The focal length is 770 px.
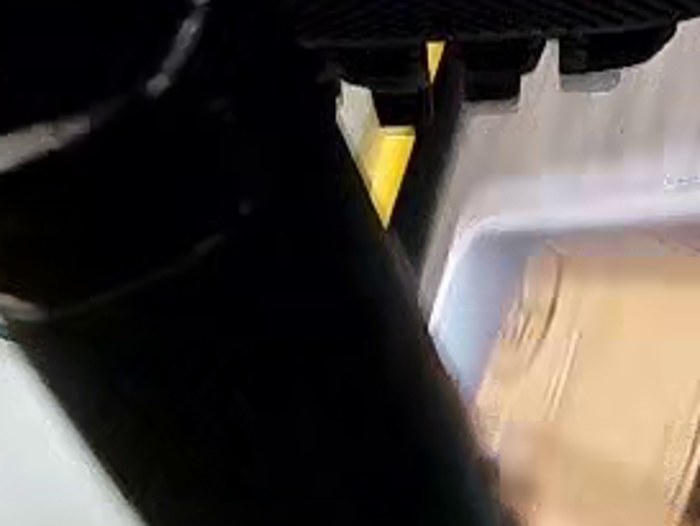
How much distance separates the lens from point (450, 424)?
61 millimetres

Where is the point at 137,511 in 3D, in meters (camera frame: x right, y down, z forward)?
(-0.016, 0.019, 0.060)

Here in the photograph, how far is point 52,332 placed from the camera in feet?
0.170

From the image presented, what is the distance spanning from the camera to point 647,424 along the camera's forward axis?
383mm

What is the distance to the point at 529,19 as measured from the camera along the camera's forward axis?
0.235 feet

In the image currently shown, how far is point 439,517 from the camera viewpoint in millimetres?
61

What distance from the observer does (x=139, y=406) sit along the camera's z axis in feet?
0.176

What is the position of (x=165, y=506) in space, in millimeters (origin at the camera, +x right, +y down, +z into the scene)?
(-14, 18, 58)

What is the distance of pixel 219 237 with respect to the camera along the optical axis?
0.049 meters

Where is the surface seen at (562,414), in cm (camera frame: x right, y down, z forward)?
(13.3, 9.4, 46.5)

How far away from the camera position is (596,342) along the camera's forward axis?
45.7 cm

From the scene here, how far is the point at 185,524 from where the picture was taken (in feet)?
0.194
